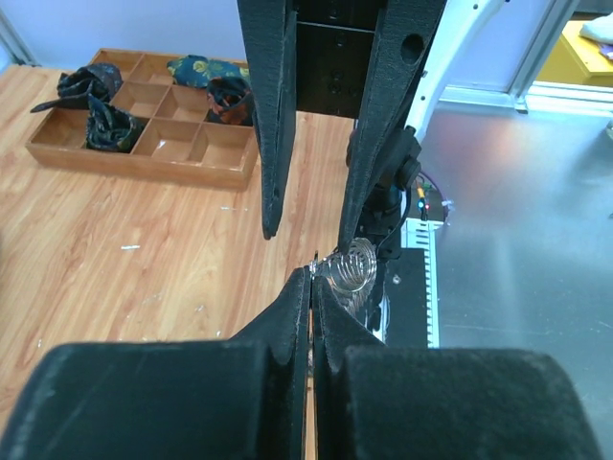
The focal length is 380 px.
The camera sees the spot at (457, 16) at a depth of 0.405 meters.
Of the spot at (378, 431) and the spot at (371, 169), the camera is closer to the spot at (378, 431).
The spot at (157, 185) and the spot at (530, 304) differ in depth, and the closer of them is the spot at (530, 304).
